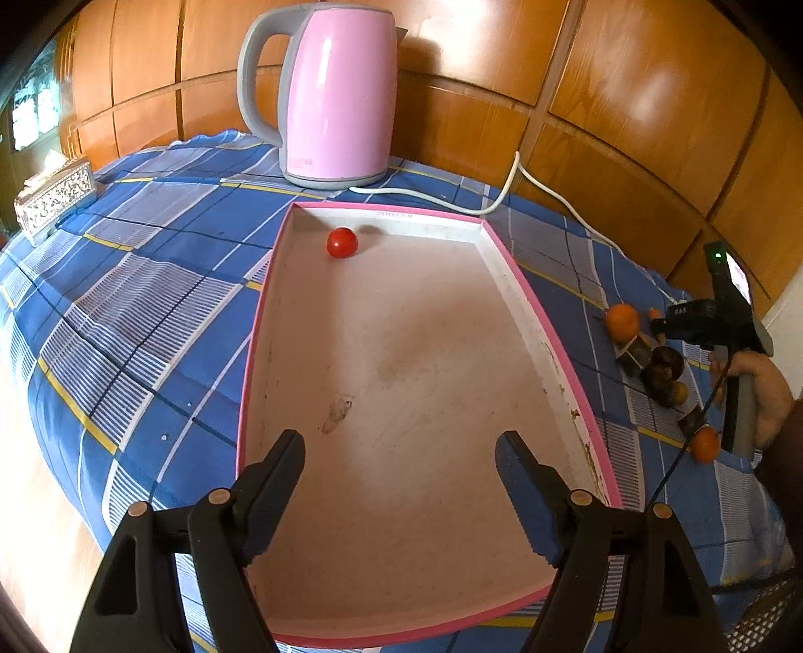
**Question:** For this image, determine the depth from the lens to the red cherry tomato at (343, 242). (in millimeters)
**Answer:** 230mm

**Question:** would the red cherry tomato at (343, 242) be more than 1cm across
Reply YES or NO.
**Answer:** YES

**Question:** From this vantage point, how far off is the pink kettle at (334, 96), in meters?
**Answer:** 0.243m

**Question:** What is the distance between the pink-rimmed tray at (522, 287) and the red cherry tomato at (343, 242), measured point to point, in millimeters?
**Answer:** 146mm

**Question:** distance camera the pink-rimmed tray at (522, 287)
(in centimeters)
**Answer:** 22.6cm

